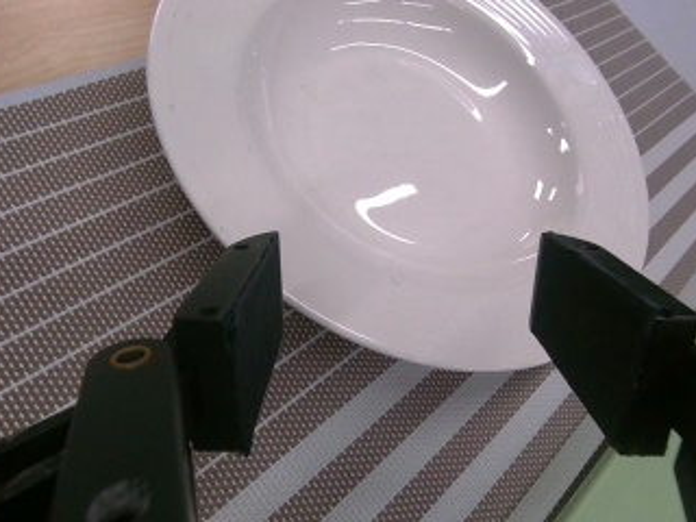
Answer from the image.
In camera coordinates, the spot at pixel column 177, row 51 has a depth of 0.158 m.
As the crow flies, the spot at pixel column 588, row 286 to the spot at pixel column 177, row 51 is 0.145 m.
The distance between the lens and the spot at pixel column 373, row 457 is 0.162 m.
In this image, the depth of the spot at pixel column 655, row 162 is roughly 0.285 m.
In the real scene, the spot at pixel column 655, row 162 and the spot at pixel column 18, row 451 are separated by 0.334 m, point to point.
